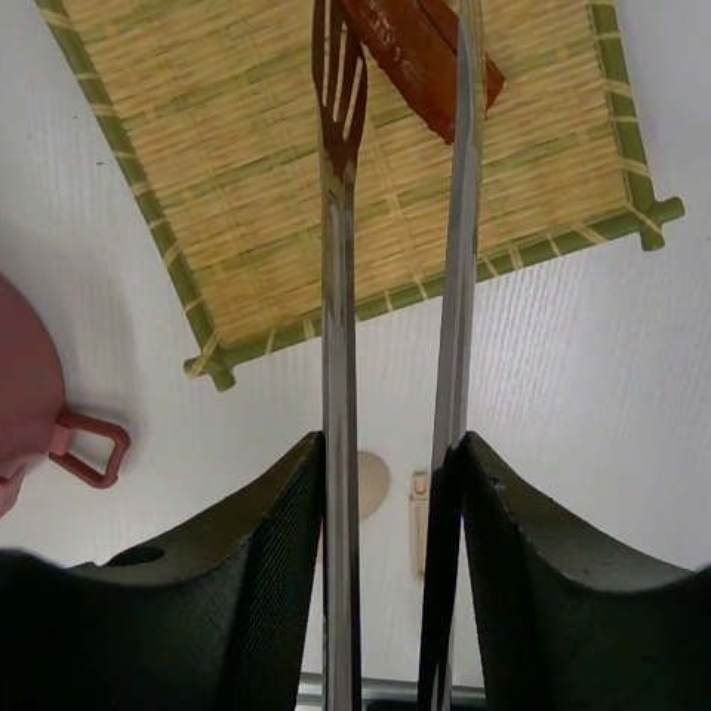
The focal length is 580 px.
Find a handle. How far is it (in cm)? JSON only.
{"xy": [73, 422], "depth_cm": 29.1}
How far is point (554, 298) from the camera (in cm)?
27.7
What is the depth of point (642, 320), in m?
0.281
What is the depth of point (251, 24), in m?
0.230
